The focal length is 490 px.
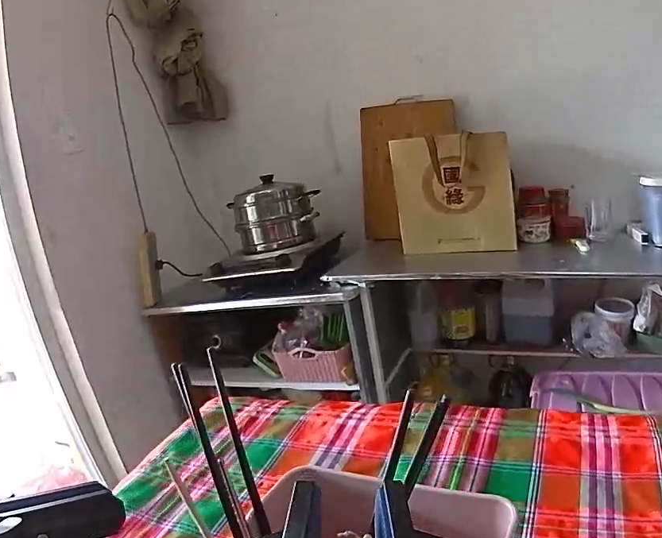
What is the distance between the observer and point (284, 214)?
142.8 cm

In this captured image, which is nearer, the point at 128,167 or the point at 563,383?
the point at 563,383

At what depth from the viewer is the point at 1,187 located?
1.156 meters

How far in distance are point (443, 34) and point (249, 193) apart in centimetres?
78.3

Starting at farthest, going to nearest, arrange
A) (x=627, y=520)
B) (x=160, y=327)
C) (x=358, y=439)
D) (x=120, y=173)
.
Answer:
(x=160, y=327), (x=120, y=173), (x=358, y=439), (x=627, y=520)

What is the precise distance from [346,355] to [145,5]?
53.77 inches

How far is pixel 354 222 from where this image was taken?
1.662 m

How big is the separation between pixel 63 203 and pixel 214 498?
1117 mm

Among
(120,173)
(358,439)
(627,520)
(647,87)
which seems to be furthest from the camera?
(120,173)

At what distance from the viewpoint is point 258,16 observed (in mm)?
1593

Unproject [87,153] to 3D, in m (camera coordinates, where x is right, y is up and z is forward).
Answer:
(-0.728, 0.382, 1.338)

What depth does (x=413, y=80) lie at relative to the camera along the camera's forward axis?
147.3 cm

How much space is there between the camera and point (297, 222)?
4.753 feet

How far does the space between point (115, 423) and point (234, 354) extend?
17.50 inches

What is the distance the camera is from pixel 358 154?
160.6 cm

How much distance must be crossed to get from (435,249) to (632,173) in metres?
0.673

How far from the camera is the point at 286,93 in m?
1.641

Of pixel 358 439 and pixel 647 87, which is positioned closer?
pixel 358 439

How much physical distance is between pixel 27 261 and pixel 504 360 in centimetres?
149.3

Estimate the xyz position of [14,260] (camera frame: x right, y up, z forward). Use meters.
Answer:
(-0.897, 0.072, 1.193)

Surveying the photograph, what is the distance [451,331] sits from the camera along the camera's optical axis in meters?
1.481

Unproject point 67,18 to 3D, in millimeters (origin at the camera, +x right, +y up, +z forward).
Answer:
(-806, 836, 1235)

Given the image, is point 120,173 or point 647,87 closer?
point 647,87
